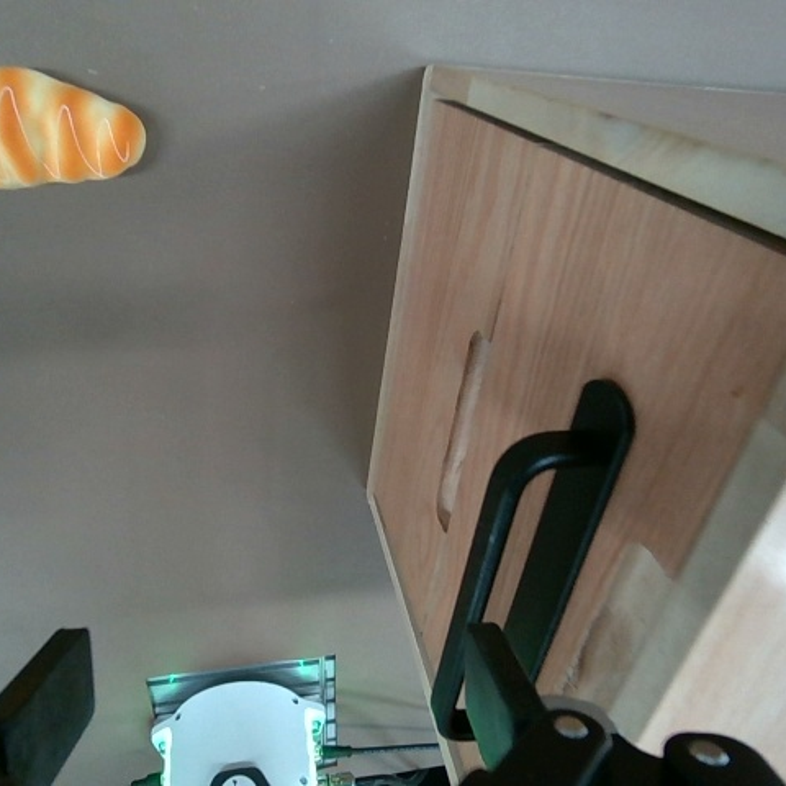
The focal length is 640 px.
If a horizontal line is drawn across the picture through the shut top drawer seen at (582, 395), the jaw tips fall below it.
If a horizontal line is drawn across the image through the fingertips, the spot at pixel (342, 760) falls below it.
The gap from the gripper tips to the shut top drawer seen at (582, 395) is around 12.9 centimeters.
